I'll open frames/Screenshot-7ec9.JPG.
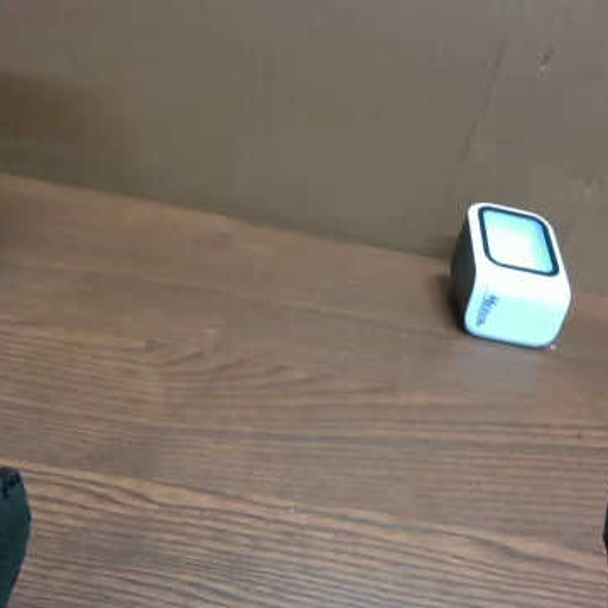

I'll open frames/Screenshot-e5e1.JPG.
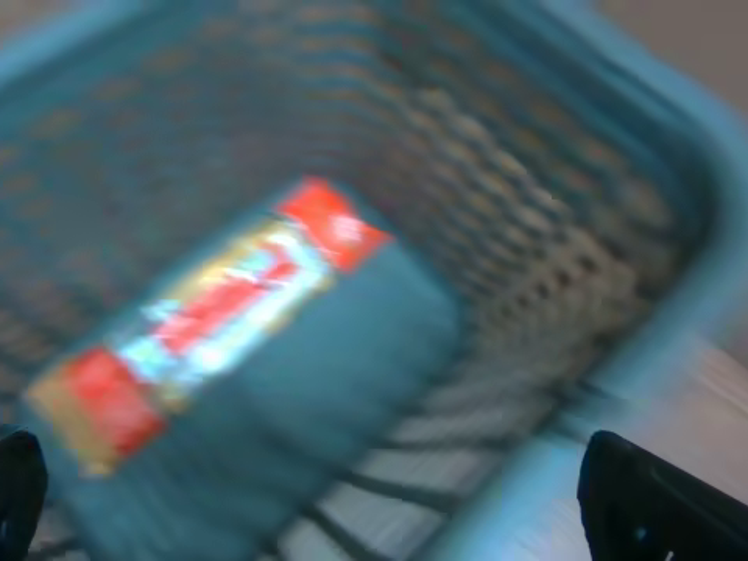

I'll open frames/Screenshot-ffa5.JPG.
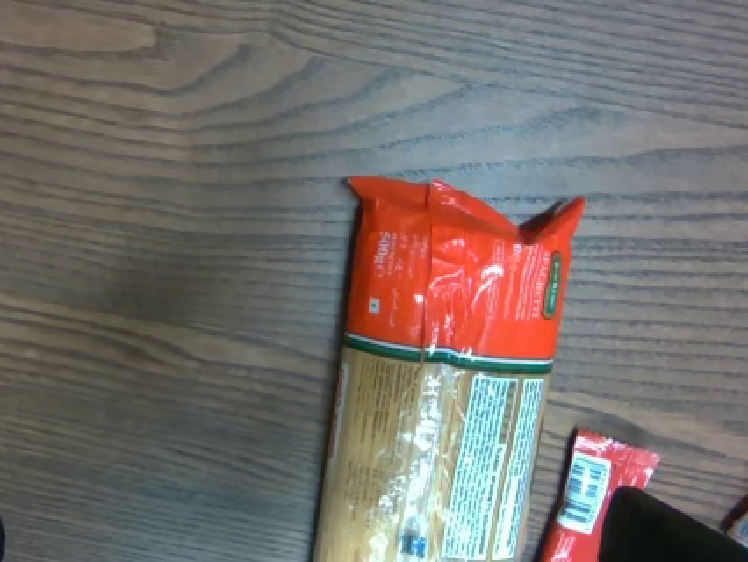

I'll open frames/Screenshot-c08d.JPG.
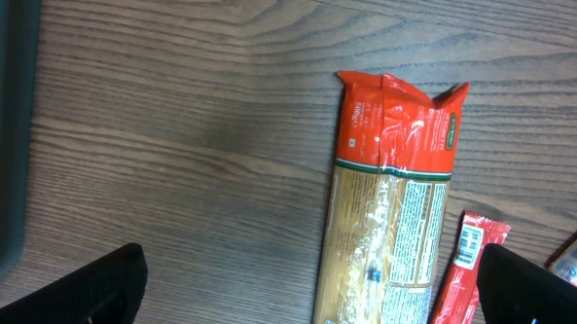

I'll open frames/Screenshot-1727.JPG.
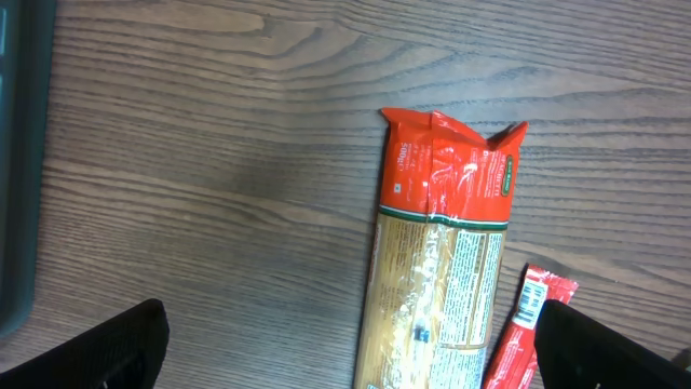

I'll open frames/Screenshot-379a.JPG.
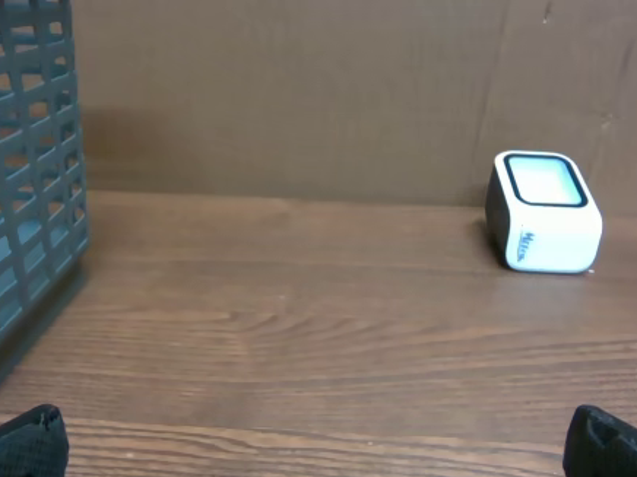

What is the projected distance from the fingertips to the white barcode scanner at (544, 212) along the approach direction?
Around 35.9cm to go.
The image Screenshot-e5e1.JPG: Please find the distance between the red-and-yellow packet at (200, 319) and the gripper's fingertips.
My estimate: 34.6cm.
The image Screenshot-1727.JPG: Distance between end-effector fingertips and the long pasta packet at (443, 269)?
13.4cm in a straight line.
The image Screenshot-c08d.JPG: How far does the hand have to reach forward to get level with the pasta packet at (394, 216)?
Roughly 10.2cm ahead of the tips.
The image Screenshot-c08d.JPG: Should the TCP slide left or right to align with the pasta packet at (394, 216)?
Right, I think.
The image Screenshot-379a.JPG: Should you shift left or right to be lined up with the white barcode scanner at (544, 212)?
Right, no doubt.
